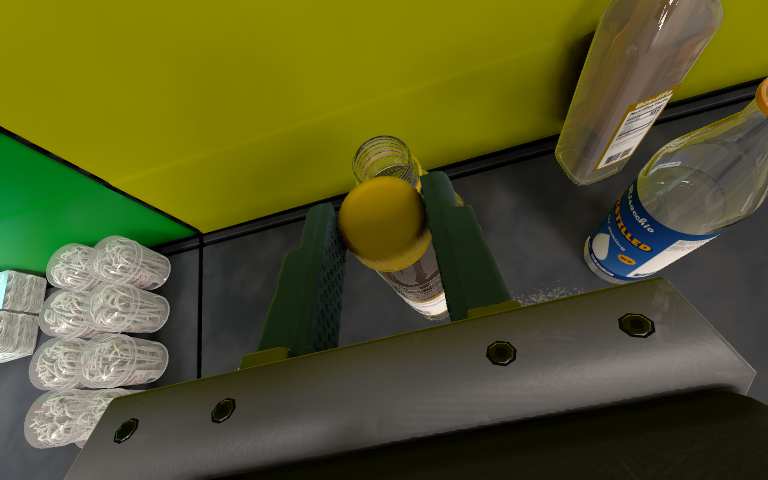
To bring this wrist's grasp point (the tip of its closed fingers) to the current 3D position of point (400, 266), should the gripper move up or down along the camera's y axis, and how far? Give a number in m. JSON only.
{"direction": "down", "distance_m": 0.024}

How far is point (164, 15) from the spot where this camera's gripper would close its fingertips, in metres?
0.223

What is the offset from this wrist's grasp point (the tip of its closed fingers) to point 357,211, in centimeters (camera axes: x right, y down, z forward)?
(-0.9, 0.2, -0.6)

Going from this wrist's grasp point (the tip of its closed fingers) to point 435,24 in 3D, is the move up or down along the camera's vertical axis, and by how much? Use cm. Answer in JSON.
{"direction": "up", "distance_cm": 15.6}

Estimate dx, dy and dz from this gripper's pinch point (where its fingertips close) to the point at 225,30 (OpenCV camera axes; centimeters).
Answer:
(-11.3, -13.7, 11.4)

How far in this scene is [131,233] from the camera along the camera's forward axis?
510 millimetres

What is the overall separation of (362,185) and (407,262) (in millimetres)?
36

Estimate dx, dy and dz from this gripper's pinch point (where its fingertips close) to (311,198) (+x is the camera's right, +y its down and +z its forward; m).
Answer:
(-0.097, -0.043, 0.352)

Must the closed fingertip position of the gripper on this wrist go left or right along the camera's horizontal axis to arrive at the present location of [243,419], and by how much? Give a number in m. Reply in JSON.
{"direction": "left", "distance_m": 0.023}

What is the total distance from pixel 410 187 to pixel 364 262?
0.117ft

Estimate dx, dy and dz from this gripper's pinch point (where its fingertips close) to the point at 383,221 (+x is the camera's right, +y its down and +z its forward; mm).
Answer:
(1, 6, -10)

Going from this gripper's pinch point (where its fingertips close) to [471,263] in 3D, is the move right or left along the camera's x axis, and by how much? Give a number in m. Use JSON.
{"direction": "right", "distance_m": 0.024}

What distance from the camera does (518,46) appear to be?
327 mm

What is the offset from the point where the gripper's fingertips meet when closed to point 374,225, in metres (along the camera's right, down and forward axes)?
(-0.003, 0.007, -0.009)

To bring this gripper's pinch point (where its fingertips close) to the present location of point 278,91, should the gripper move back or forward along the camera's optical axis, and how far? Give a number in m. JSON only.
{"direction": "forward", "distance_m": 0.174}

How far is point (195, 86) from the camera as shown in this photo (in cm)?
30.8

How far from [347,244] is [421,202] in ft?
0.108

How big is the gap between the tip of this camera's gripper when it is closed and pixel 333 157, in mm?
292

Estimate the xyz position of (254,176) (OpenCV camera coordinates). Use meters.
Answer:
(-0.151, -0.074, 0.437)

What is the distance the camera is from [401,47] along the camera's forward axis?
12.10 inches
